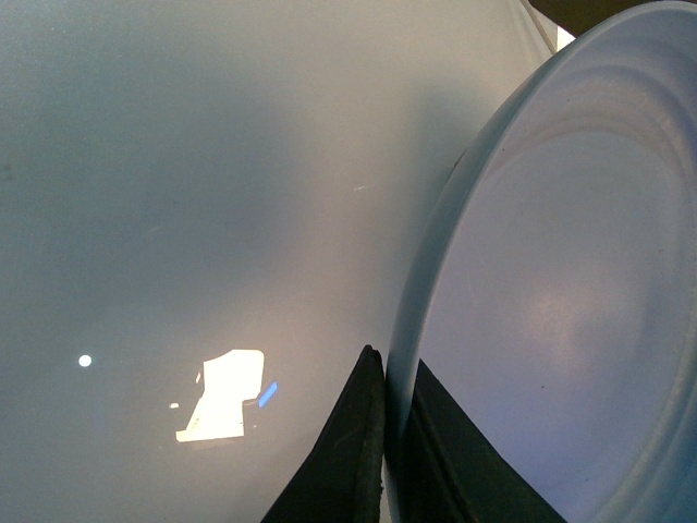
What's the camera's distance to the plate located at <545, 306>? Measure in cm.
13.9 cm
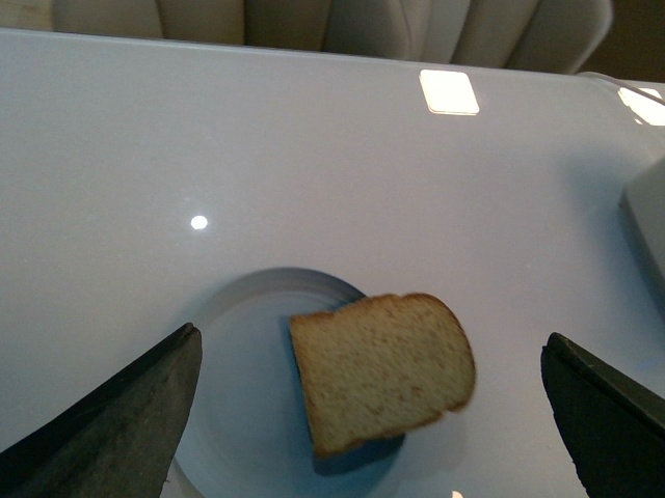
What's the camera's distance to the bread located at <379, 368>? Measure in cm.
32.5 cm
